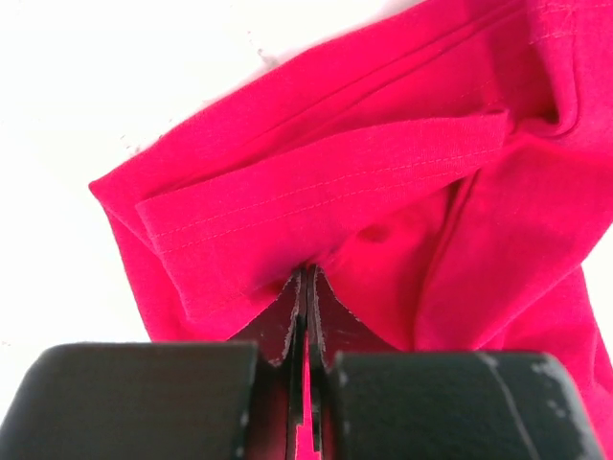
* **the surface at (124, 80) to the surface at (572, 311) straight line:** 204 mm
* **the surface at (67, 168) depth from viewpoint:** 158 mm
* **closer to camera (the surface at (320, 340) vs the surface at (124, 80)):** The surface at (320, 340)
